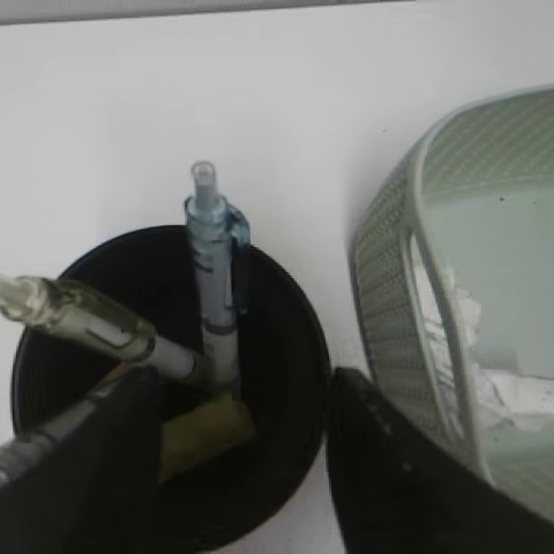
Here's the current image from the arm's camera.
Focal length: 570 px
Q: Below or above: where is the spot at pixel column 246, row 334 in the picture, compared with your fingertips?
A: In the picture, the spot at pixel column 246, row 334 is above the fingertips.
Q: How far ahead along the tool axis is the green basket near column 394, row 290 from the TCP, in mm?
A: 90 millimetres forward.
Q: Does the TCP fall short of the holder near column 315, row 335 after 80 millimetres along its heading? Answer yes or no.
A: No
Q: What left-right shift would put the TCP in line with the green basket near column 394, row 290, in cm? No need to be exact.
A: Looks like 6 centimetres to the right.
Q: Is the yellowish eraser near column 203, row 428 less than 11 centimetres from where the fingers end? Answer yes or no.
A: Yes
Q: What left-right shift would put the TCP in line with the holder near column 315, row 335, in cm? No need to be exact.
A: Estimate: 2 centimetres to the right.
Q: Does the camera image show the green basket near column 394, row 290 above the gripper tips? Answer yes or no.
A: Yes.
